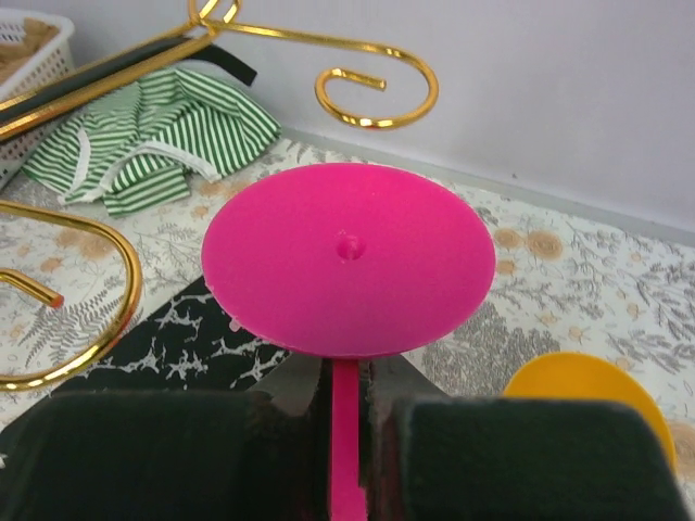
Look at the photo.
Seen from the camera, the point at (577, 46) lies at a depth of three hundred seventy-eight millimetres.
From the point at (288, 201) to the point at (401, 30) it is three hundred eighty-seven millimetres.
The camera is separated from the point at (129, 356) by three hundred ninety-one millimetres.
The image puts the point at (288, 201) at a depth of one hundred nineteen millimetres.
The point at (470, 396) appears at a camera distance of three hundred seventy-eight millimetres.
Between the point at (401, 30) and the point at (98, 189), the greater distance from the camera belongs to the point at (98, 189).
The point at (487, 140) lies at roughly four hundred ninety-seven millimetres from the camera.
